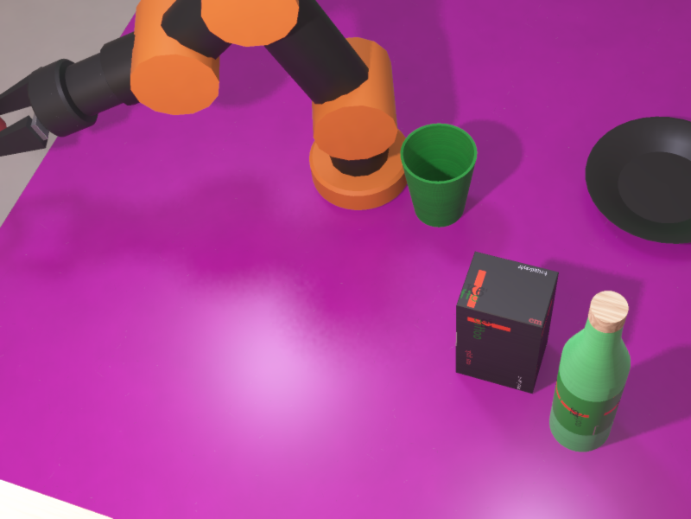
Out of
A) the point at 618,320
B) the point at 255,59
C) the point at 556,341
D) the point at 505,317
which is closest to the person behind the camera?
the point at 618,320

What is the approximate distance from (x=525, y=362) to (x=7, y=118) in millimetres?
1676

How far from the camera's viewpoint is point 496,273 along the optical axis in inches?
38.85

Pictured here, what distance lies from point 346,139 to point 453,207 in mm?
142

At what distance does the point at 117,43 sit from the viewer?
42.14 inches

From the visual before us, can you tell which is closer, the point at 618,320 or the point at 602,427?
the point at 618,320

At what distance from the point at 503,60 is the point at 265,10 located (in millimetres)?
451

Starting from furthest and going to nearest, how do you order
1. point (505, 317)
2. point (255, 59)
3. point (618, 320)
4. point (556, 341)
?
point (255, 59)
point (556, 341)
point (505, 317)
point (618, 320)

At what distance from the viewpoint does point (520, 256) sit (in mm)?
1159

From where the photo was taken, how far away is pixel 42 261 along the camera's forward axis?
120.9cm

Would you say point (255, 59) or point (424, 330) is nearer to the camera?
point (424, 330)

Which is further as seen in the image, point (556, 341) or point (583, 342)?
point (556, 341)

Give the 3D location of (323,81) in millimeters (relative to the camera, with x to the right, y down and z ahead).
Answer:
(-22, -179, 1060)

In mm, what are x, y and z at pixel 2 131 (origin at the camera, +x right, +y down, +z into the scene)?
(-361, -135, 1106)

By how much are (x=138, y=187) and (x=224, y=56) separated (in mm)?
224

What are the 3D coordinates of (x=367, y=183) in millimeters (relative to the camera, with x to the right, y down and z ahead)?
(25, -85, 1187)

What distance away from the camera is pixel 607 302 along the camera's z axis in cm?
85.6

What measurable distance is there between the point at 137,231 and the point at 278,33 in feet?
1.142

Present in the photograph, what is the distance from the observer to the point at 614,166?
3.952 ft

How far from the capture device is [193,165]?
1267 millimetres

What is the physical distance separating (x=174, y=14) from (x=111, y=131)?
0.323 m

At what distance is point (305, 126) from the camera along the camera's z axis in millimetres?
1285

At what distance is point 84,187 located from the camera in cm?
126.3
